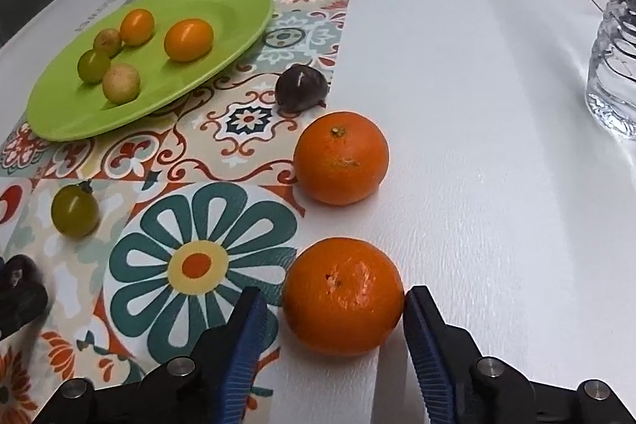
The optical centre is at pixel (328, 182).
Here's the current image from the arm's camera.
Give me the signed offset of the bright orange mandarin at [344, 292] from the camera along each of the axes x forward, y left, z up, in cm. -> (10.7, -0.3, -2.9)
